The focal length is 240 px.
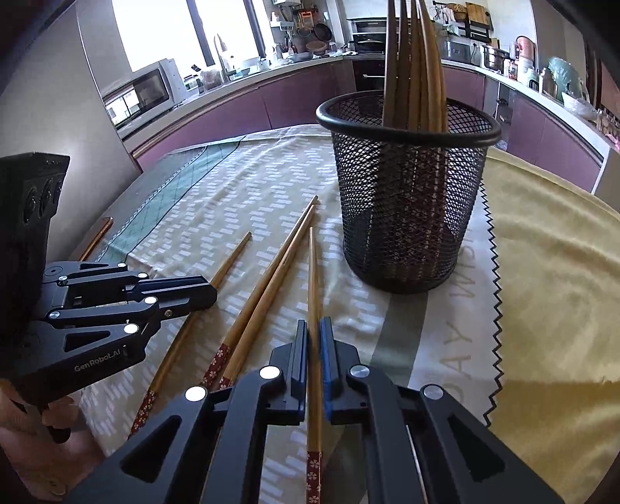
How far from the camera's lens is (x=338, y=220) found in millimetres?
185

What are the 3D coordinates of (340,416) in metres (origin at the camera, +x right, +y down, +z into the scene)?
(0.010, 0.049, 0.067)

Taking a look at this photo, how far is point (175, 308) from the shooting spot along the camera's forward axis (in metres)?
0.124

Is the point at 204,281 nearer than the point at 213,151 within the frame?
Yes

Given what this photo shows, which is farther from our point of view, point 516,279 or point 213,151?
point 213,151

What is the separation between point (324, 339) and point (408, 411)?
0.162ft

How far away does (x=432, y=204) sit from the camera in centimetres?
8.7

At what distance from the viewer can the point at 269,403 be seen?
0.069 m

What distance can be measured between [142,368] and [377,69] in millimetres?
2486

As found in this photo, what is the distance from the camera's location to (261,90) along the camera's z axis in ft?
3.057

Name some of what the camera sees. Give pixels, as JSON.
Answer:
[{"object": "yellow cloth", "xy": [550, 271]}]

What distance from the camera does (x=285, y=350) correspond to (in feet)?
0.316

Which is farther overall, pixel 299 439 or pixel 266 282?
pixel 266 282

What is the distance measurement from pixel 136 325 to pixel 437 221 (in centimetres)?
14.9

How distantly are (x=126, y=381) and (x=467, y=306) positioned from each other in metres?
0.245

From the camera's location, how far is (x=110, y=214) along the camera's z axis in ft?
1.066

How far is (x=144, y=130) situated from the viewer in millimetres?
519

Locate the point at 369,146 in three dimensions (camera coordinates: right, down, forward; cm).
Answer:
(2.1, -4.5, 7.8)
